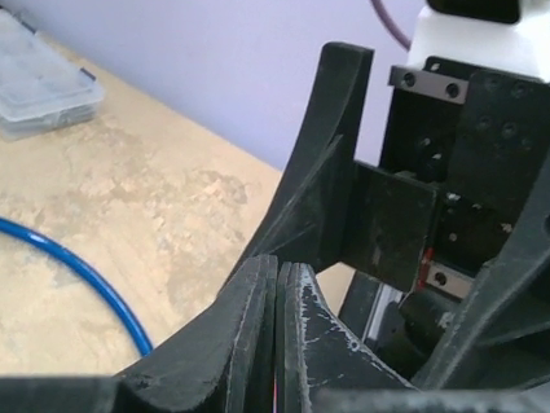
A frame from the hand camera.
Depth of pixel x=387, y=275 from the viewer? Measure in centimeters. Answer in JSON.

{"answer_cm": 23.5}

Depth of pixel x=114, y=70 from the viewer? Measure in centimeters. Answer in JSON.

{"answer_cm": 88.2}

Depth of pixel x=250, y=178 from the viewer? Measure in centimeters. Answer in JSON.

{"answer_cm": 76.6}

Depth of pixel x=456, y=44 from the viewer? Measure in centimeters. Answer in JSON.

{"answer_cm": 21.4}

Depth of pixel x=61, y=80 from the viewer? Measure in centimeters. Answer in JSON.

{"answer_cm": 68.6}

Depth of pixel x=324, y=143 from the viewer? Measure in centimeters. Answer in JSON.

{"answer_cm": 21.4}

